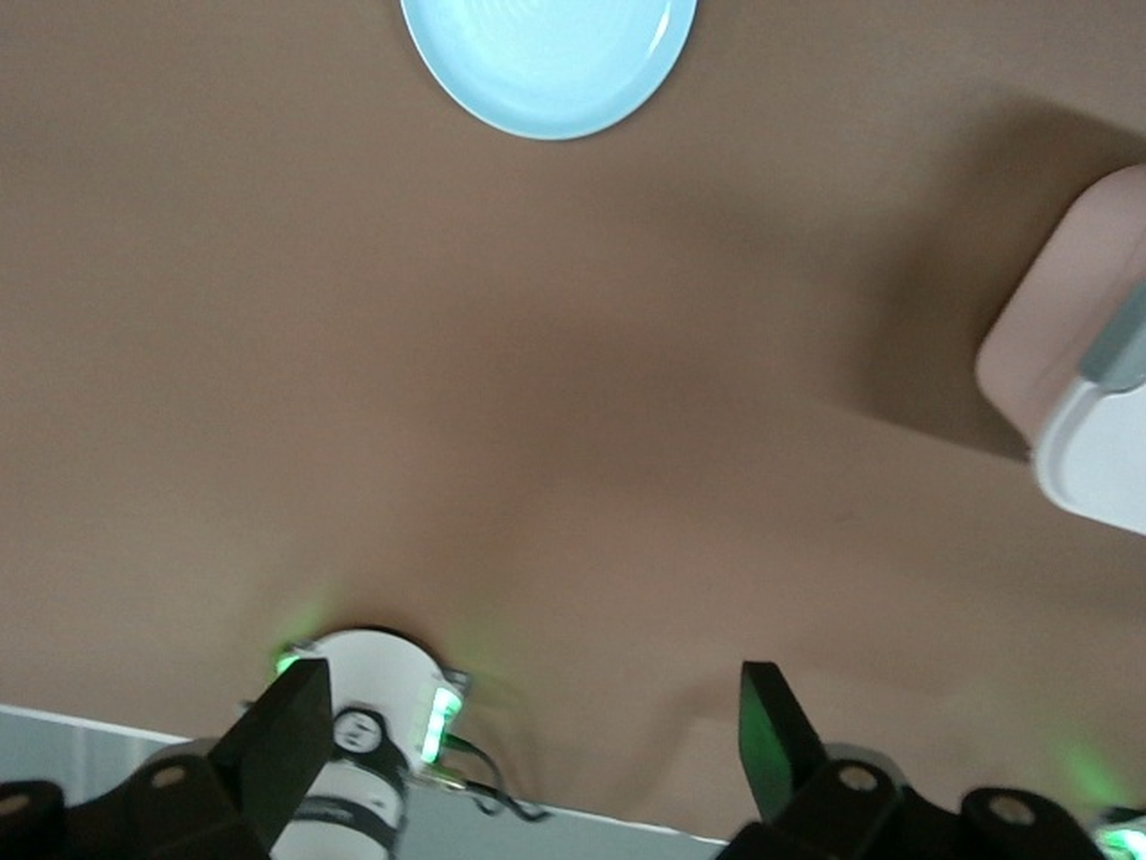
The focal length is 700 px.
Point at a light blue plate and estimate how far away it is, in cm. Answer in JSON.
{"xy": [547, 54], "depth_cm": 45.2}
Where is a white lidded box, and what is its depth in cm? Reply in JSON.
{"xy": [1073, 395], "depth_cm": 42.6}
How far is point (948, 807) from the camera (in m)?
0.863
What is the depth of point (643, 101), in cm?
47.0
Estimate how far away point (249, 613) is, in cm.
69.2
